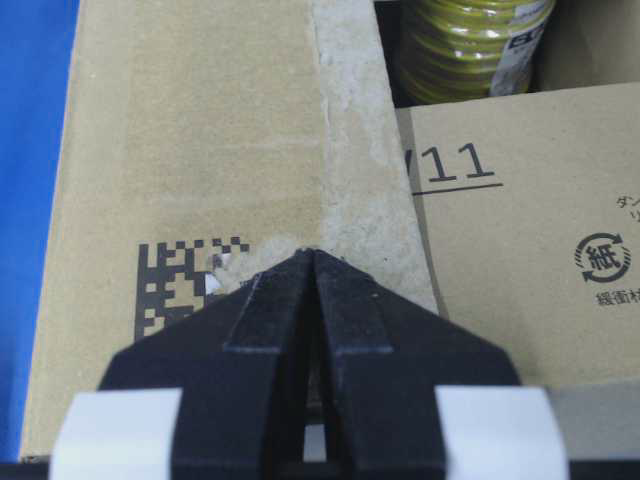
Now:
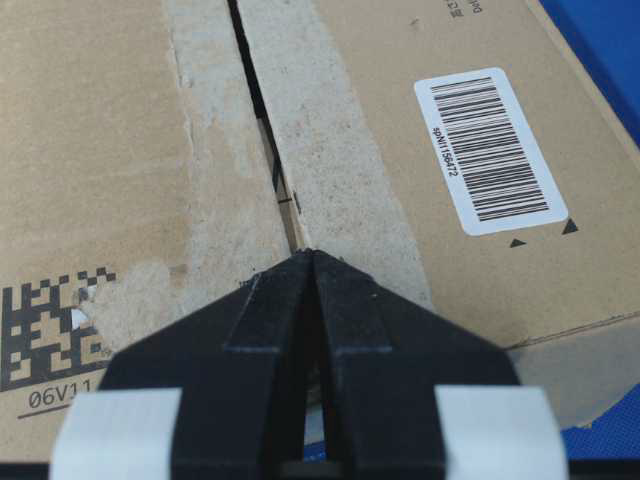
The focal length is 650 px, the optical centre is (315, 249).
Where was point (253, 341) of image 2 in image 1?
on the gripper
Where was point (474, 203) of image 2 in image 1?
moved
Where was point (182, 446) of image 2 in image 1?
on the gripper
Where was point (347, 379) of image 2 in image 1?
on the gripper
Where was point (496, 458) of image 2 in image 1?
on the gripper
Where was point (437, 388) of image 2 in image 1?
on the gripper
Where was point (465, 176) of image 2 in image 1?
moved
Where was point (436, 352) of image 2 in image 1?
on the gripper
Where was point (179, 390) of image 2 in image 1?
on the gripper
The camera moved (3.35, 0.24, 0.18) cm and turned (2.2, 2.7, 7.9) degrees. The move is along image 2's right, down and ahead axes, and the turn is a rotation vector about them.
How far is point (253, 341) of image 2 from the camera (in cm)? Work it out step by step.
In image 1: it moves with the camera, so can't triangulate
Depth ≈ 9.3 cm
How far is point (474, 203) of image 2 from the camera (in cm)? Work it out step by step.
In image 1: it moved, so can't triangulate
Depth ≈ 18.1 cm
